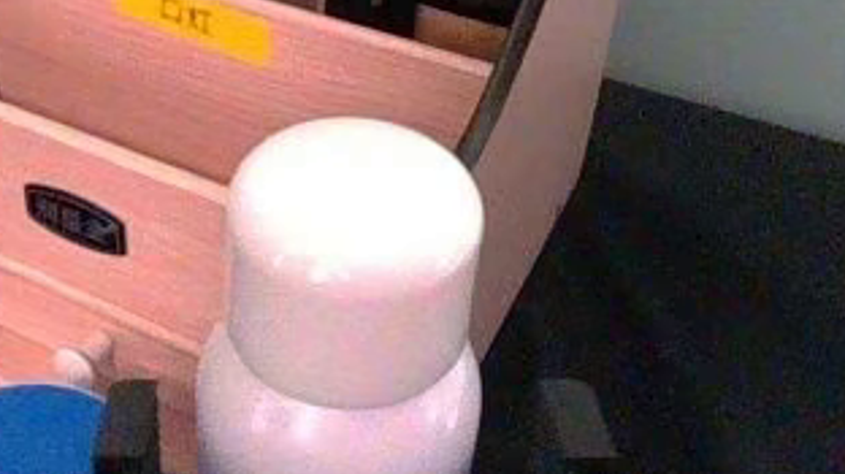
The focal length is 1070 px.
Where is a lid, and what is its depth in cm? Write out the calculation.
Pixel: (350, 209)
Endpoints: (231, 264), (475, 264)
Apparent span = 475 − 231 = 244 px
Actual span ≈ 3.2 cm
Distance from the camera = focal length × actual span ÷ apparent span = 1070 × 3.2 ÷ 244 = 14.0 cm
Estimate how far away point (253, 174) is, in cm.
14.5
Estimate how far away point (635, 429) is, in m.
0.289
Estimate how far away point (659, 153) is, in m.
0.403
